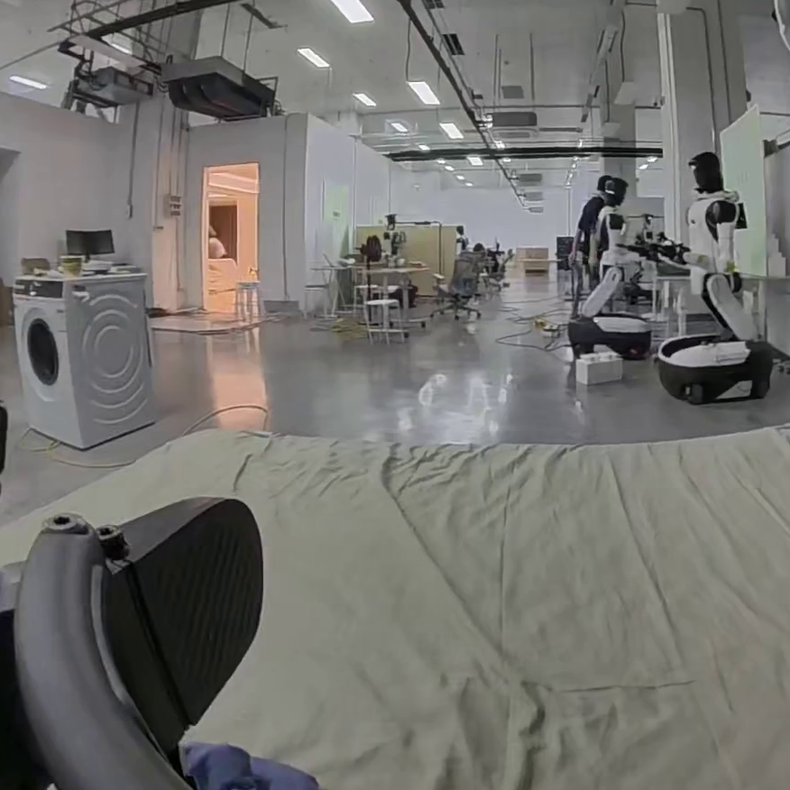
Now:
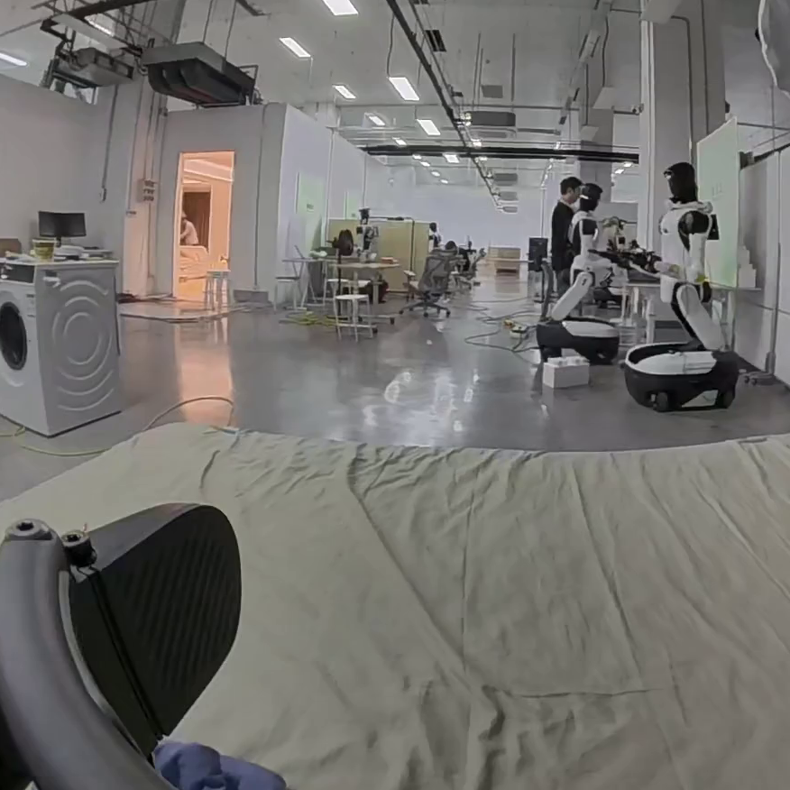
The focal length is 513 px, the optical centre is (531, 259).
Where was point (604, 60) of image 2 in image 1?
[623, 55]
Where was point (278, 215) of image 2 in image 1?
[304, 224]
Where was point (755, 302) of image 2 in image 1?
[786, 290]
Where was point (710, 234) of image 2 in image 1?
[737, 222]
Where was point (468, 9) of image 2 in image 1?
[484, 11]
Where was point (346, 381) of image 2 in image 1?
[380, 385]
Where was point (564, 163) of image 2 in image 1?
[589, 161]
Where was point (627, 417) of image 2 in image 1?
[662, 410]
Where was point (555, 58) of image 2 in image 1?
[573, 55]
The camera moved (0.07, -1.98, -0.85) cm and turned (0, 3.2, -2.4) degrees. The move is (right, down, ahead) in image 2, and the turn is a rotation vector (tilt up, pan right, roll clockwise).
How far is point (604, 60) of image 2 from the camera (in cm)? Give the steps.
In image 1: (623, 55)
Lens distortion: too large to triangulate
Depth ≈ 781.3 cm
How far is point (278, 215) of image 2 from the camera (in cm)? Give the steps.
In image 1: (304, 224)
Lens distortion: too large to triangulate
Depth ≈ 673.4 cm
